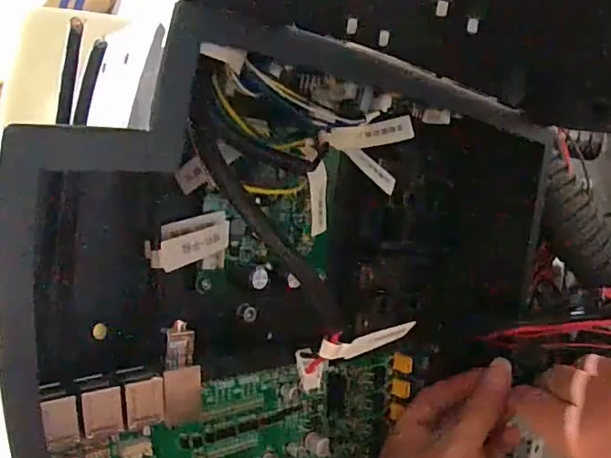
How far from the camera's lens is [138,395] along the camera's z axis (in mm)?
187

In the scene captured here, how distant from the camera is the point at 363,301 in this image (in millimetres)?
321

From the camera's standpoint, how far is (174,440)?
0.703ft

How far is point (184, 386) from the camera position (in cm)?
20.2
